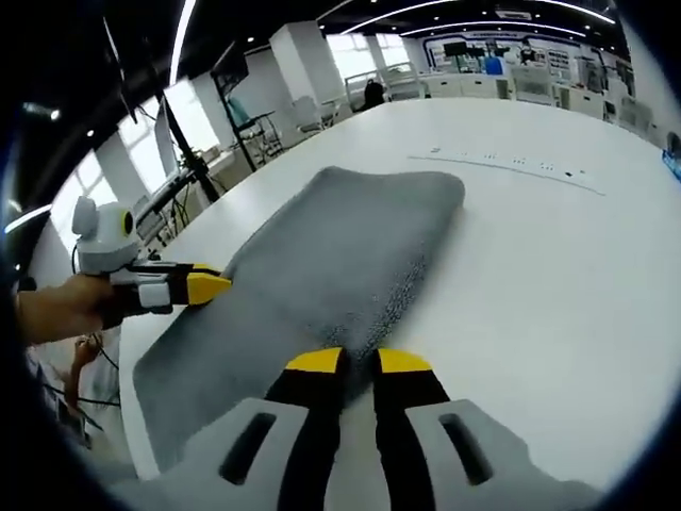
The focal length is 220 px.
the spot at [487, 310] distance to camera: 11.6 centimeters
the towel at [341, 244] distance to camera: 17.5 centimeters
the spot at [465, 360] distance to camera: 10.1 centimeters
the spot at [250, 215] distance to camera: 34.1 centimeters
the spot at [305, 98] distance to camera: 275.7 centimeters
the spot at [432, 340] distance to camera: 11.7 centimeters
the spot at [226, 77] depth: 118.6 centimeters
